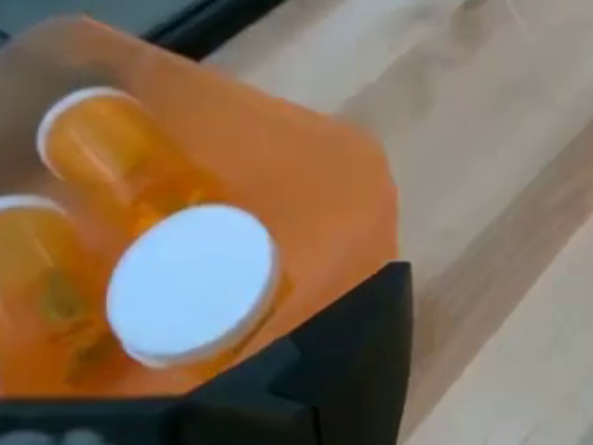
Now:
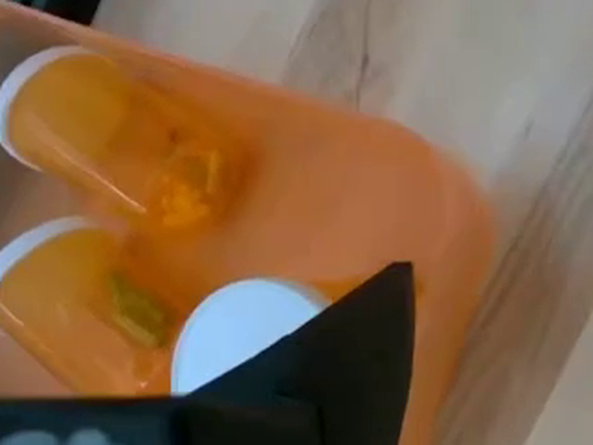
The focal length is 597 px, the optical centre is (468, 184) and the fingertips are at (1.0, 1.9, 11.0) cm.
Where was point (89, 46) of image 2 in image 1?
[148, 92]
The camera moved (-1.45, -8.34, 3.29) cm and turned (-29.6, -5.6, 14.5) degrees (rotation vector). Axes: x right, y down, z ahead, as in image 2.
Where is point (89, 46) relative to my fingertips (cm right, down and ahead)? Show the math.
Same point in image 1: (148, 92)
Lens distortion: small
With the camera's turn undone = (148, 92) rotated by (29.6, 5.6, -14.5) degrees = (108, -166)
Parallax in y = -166 - 46 = -212 px
Pixels from centre = -166 - 184 = -350 px
Depth = (focal length * move down - pixels from centre * move ahead) / parallax = (597 * (-8.34) - (-350) * 3.29) / (-212) = (-4978.98 - (-1151.5)) / (-212) = -3827.48 / (-212) = 18.1 cm
Right of the camera = (x - centre x) * depth / focal length = (89 - 468) * 18.1 / 597 = -11.5 cm
Down from the camera = (y - centre y) * depth / focal length = (46 - 184) * 18.1 / 597 = -4.2 cm
From the fingertips = (right, down, depth) - fingertips = (-11.5, -4.2, 18.1) - (1.0, 1.9, 11.0) = (-12.5, -6.1, 7.1) cm
Would closing now pinch that exact spot? no
